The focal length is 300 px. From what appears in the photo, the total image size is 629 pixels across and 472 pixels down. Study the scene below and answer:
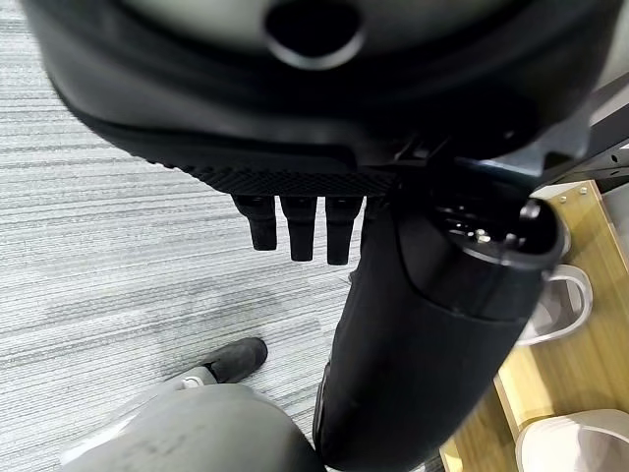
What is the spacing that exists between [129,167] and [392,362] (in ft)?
2.12

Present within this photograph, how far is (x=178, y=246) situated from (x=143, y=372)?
225 mm

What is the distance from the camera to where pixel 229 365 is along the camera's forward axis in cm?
52.3

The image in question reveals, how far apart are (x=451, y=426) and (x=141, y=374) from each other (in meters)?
0.59

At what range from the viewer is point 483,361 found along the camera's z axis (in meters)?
0.06

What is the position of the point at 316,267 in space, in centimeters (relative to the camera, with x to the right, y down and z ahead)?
(-2.4, 4.6, 63.1)

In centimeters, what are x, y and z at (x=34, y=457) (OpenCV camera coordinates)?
(-46.7, 33.7, 46.1)

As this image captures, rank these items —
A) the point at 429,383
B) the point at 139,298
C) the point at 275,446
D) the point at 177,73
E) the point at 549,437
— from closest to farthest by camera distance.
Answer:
the point at 177,73, the point at 429,383, the point at 275,446, the point at 549,437, the point at 139,298

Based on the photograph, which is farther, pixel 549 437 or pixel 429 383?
pixel 549 437

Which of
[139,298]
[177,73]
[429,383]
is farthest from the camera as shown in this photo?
[139,298]

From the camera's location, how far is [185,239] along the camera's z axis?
1.842 feet

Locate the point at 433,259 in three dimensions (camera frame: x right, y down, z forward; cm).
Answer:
(1.9, 0.2, 5.4)

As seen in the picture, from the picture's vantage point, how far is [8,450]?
0.45 meters

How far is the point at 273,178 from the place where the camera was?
0.07m

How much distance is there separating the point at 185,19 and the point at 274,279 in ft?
1.88

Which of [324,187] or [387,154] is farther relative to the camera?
[324,187]

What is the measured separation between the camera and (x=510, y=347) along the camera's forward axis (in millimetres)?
62

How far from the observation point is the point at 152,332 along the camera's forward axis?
0.53m

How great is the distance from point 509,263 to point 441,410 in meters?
0.04

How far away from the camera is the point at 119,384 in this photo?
19.87 inches

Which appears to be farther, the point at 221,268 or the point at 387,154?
the point at 221,268

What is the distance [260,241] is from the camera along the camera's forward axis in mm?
146

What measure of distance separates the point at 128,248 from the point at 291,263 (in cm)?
29.4
